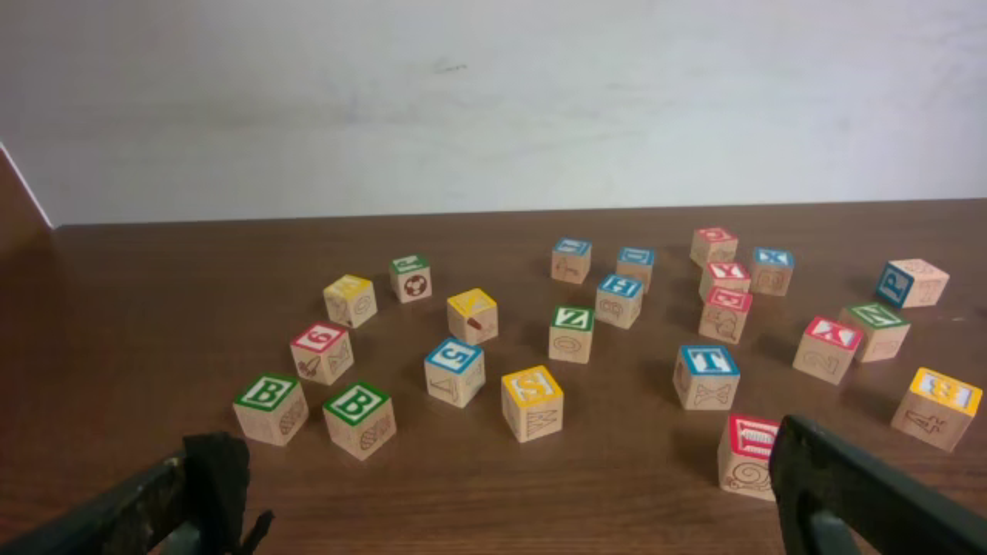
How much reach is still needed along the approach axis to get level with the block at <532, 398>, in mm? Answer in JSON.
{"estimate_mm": 168}
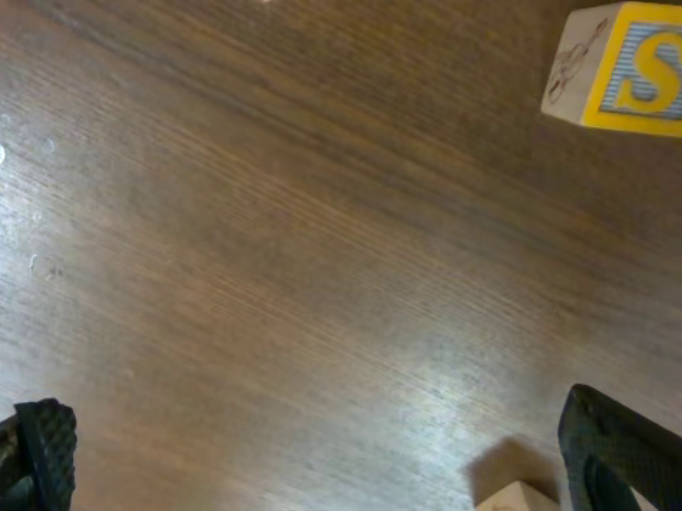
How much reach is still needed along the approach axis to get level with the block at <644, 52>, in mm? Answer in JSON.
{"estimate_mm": 57}
